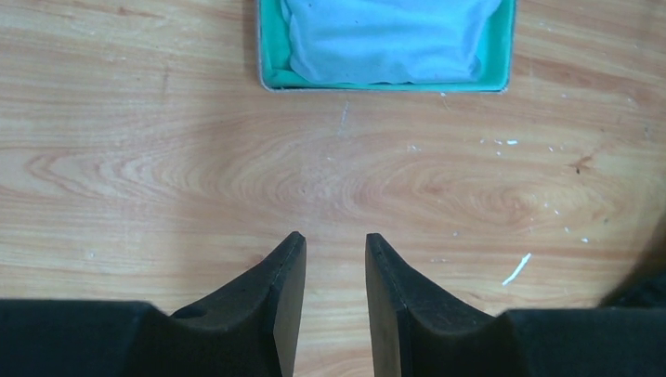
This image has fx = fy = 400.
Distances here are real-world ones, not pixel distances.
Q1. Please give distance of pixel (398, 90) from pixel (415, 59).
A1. 25 mm

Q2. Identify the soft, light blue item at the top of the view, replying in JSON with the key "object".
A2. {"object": "cloth"}

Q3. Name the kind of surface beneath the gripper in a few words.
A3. A light wood-grain surface

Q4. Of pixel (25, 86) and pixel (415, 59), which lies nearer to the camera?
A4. pixel (25, 86)

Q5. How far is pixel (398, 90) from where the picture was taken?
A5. 239 mm

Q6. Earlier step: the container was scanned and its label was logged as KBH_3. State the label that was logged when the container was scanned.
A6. The container's label was logged as KBH_3.

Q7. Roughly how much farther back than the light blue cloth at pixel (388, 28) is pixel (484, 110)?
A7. 41 mm

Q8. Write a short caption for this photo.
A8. Gripper facing a teal container of fabric

